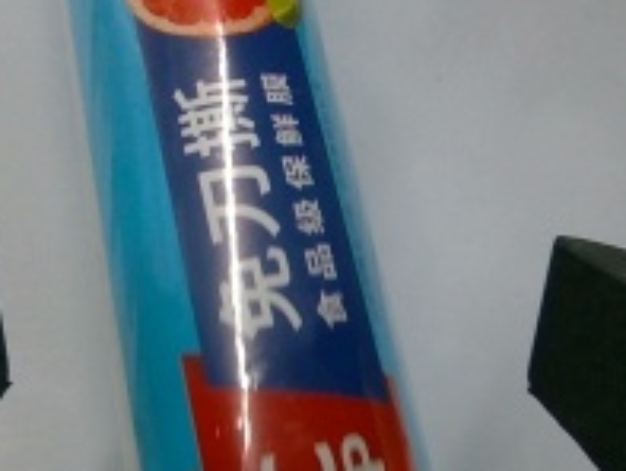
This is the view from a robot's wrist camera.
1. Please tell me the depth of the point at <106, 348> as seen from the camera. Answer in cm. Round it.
17 cm.
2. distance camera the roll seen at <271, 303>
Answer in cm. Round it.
12 cm.
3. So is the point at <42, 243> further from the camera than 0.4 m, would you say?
No.
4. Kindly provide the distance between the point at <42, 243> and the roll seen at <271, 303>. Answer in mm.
84 mm.
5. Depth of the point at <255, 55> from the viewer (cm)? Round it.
13 cm.
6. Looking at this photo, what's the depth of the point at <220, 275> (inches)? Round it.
5 in.
